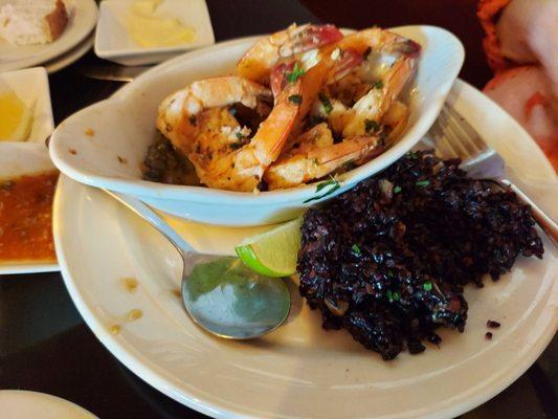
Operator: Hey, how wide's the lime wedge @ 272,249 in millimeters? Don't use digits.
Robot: Twenty-two millimetres.
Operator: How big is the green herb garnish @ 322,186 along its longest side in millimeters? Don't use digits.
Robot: Eighteen millimetres.
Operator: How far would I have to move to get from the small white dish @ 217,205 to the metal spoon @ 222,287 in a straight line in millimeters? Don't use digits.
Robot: Thirty-eight millimetres.
